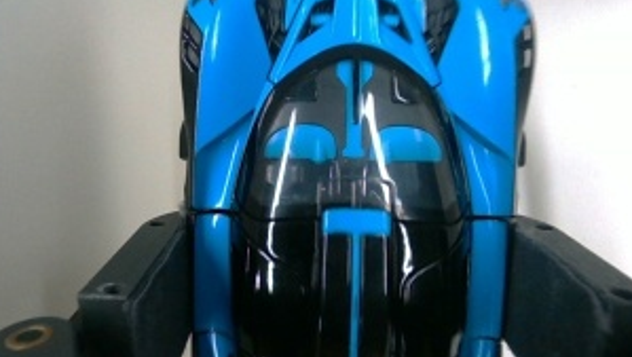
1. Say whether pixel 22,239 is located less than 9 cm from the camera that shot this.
nope
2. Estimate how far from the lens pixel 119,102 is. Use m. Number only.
0.20
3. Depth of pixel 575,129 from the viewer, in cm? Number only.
17
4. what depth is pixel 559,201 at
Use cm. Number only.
17
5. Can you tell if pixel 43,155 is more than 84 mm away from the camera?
yep
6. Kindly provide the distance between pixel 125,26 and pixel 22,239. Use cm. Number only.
11
